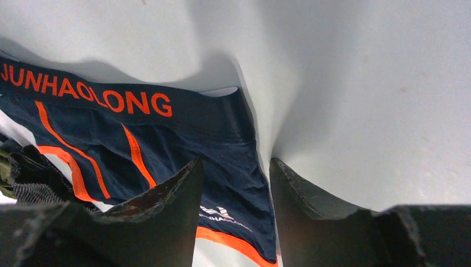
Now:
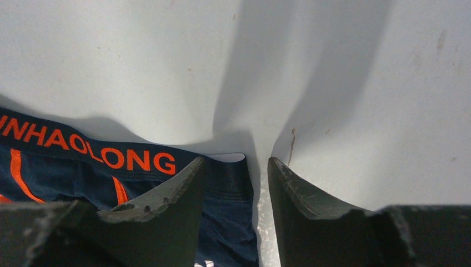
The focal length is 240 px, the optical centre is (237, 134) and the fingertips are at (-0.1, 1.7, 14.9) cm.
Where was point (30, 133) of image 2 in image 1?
[45, 84]
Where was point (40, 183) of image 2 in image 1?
[66, 133]
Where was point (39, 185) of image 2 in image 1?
[65, 134]
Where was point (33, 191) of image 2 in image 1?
[65, 140]
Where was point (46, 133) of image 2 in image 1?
[58, 83]
